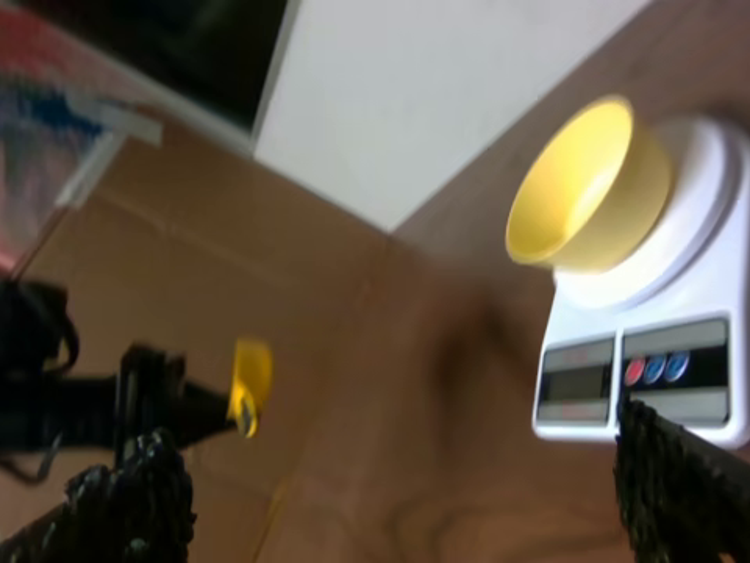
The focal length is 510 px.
The pale-yellow bowl measures 10.3 centimetres across.
The distance from the camera to the white scale comes out to 29.0 centimetres.
